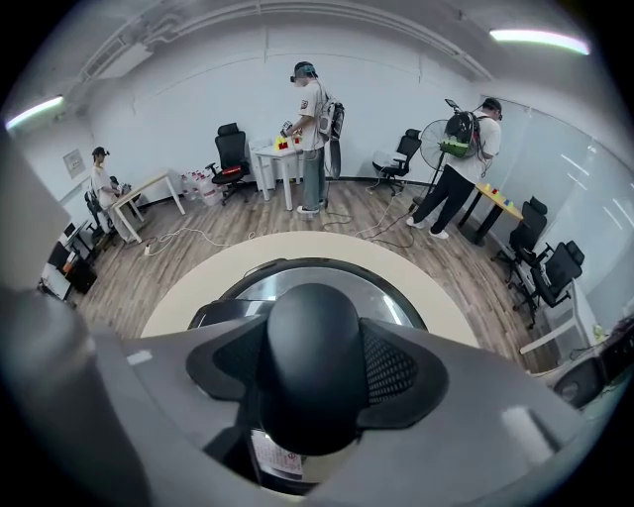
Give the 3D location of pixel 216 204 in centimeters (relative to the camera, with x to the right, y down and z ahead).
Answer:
(-172.6, -76.6, 227.7)

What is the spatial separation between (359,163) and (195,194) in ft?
10.597

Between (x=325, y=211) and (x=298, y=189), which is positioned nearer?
(x=325, y=211)

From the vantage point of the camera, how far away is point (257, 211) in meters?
2.069

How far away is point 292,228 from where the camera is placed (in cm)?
178.7

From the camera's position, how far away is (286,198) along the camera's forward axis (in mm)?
1903

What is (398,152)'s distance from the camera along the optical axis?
87.70 inches

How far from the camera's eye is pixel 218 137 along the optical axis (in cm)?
181.4

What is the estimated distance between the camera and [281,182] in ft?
8.950

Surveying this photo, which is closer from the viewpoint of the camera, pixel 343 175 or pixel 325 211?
pixel 325 211

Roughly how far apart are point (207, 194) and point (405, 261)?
2.850 meters

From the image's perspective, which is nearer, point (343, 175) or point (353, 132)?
point (353, 132)

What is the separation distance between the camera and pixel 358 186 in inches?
101.73

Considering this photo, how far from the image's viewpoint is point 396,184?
266.2 centimetres

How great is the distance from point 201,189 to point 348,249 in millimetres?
2664

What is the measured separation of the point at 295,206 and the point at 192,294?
1.888 m

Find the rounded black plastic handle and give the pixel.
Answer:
(309, 347)

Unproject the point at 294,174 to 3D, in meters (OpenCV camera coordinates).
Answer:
(-0.384, -1.354, 2.575)
